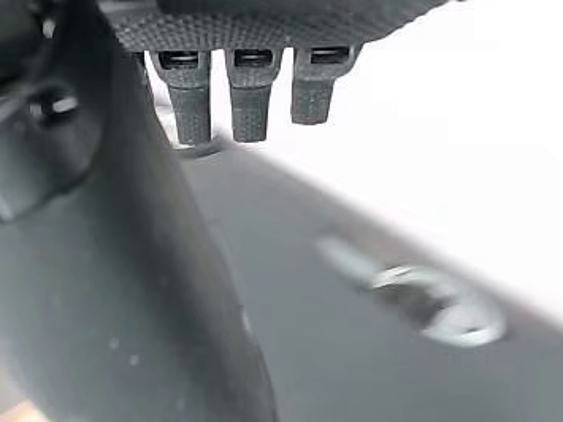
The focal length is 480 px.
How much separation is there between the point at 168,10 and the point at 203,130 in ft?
0.329

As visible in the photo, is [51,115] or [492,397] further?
[492,397]

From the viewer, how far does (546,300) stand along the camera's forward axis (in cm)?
61.1

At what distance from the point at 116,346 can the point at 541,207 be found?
0.594 meters

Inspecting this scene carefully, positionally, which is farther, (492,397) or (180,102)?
(492,397)

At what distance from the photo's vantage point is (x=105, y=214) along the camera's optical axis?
5.7 centimetres

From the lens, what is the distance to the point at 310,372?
1.504ft

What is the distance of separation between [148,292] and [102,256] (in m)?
0.010

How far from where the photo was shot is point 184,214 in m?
0.072

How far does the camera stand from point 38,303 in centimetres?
5.7

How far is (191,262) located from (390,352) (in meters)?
0.464

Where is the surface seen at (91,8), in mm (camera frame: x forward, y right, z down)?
(55, -23, -25)

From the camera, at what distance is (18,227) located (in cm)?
5.1

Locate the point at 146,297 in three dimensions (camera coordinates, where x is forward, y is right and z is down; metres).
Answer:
(0.065, -0.019, 0.012)

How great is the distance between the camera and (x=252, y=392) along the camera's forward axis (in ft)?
0.304

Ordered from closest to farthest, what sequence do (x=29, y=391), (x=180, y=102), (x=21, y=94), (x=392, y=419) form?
1. (x=21, y=94)
2. (x=29, y=391)
3. (x=180, y=102)
4. (x=392, y=419)

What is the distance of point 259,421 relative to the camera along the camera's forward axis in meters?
0.095

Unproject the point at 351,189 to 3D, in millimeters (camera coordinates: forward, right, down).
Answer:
(691, 93, -31)

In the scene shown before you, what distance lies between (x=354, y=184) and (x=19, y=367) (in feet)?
2.097

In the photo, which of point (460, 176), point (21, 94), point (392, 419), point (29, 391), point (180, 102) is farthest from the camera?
point (460, 176)

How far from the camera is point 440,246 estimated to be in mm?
652

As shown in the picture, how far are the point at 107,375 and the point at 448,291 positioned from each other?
0.584 metres

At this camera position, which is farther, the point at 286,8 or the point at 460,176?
the point at 460,176
